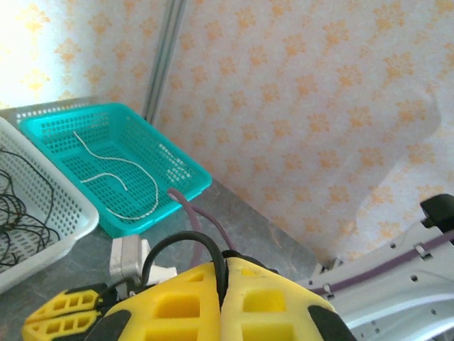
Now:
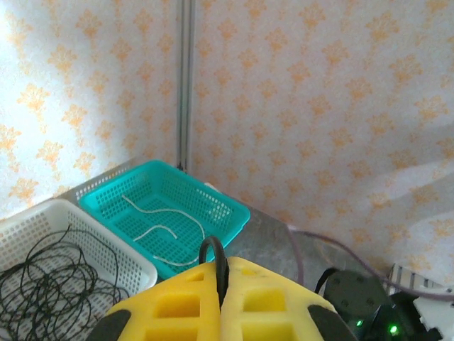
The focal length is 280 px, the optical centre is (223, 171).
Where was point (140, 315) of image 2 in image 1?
on the gripper
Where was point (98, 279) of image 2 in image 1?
[26, 215]
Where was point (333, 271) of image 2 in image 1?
moved
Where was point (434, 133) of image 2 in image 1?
[406, 137]
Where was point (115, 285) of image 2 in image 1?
[45, 224]
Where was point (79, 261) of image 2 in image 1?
[5, 192]
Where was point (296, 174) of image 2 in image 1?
[264, 152]
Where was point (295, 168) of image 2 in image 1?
[265, 146]
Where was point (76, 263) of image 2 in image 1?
[1, 192]
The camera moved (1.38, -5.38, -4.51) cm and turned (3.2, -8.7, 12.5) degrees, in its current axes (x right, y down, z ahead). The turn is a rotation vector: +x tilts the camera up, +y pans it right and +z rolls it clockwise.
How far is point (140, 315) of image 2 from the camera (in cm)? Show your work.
Match in image 1: it moves with the camera, so can't triangulate
Depth ≈ 6.0 cm
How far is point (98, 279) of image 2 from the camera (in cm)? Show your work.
Match in image 1: (26, 215)
Lens distortion: small
Without the rotation = (26, 215) rotated by (-3.2, 8.7, -12.5) degrees = (96, 261)
Shift in y = 261 - 279 = -18 px
Pixels from centre = 261 - 171 = 90 px
Depth = (focal length · move down - pixels from centre · move ahead) / shift = (280 · (-5.38) - 90 · (-4.51)) / (-18) = (-1506.4 - (-405.9)) / (-18) = -1100.5 / (-18) = 61.1 cm
